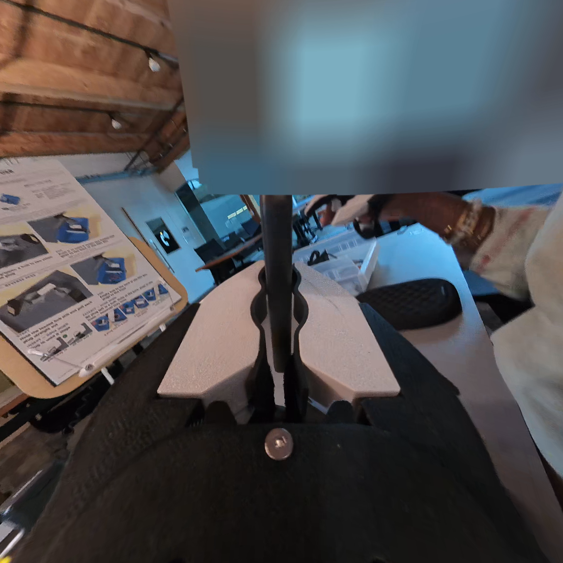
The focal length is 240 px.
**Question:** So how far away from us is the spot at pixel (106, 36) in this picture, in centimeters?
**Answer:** 260.3

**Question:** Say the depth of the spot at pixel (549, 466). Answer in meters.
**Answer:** 0.171

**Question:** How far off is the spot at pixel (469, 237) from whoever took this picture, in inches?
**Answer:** 13.2

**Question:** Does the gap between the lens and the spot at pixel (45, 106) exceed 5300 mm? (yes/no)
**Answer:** No

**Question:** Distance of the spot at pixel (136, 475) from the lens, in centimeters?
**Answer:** 4.5

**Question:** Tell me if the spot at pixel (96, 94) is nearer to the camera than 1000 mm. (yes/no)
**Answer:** No

